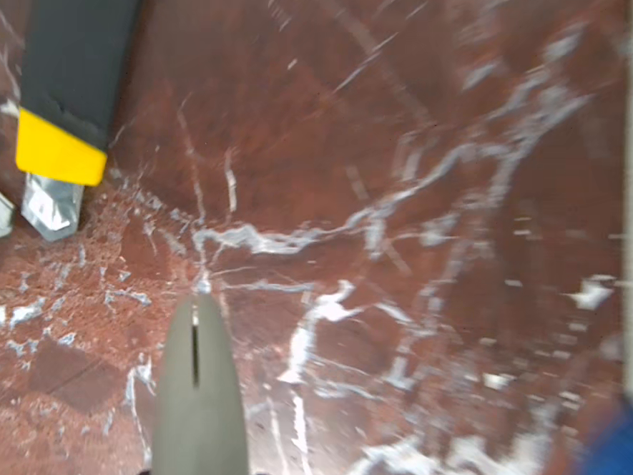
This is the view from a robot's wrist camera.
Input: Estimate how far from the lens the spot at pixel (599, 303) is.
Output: Its depth is about 21.9 cm.
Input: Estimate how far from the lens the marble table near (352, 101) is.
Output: Its depth is about 18.5 cm.
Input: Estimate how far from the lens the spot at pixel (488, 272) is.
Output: Its depth is about 20.4 cm.
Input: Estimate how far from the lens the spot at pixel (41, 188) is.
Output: Its depth is about 14.6 cm.
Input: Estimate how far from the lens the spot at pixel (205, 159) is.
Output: Its depth is about 17.0 cm.
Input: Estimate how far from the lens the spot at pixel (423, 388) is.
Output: Its depth is about 20.0 cm.
